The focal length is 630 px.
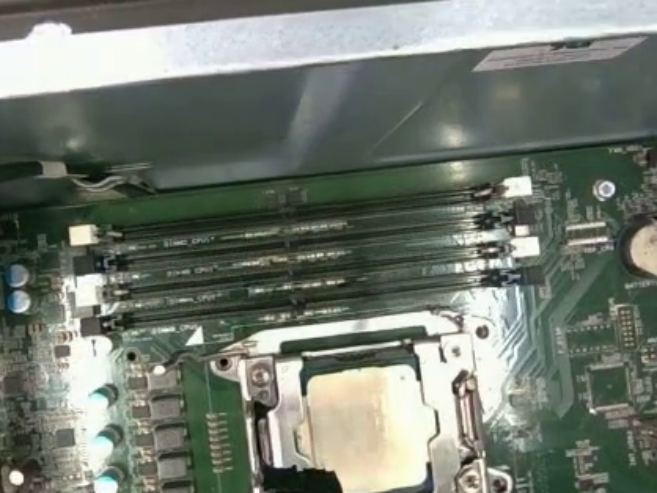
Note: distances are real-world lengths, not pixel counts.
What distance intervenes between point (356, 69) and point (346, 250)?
115 mm

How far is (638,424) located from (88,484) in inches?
7.97

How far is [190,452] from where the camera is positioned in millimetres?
217

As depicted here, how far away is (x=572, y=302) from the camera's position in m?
0.240

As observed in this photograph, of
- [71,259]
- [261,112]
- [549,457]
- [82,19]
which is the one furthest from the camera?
[549,457]

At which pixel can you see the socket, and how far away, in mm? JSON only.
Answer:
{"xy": [264, 426], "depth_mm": 217}

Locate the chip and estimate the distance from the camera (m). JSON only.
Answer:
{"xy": [367, 423], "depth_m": 0.219}

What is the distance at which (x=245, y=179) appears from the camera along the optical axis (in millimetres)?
216

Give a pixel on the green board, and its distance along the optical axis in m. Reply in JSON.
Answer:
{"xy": [642, 393], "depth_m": 0.242}

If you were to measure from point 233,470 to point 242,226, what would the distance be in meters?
0.087

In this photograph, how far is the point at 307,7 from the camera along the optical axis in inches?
3.03

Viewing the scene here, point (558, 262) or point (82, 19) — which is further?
point (558, 262)

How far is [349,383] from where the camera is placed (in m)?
0.218

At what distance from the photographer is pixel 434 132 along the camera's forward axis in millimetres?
184

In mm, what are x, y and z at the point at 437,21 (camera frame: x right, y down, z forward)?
(13, -28, 80)

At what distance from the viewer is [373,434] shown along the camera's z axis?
0.219 metres

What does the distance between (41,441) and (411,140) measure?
0.163m

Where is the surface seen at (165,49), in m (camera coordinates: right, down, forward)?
(-0.020, -0.024, 0.075)

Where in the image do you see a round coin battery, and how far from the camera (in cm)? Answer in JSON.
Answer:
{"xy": [653, 248], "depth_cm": 23.8}

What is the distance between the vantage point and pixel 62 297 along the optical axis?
0.213 metres

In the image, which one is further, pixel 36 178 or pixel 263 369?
pixel 263 369
